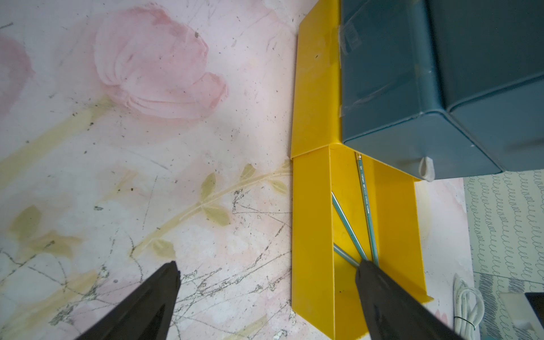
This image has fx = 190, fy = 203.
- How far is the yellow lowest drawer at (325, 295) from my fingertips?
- ~0.109 meters
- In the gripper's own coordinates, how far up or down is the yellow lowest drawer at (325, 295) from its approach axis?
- down 0.087 meters
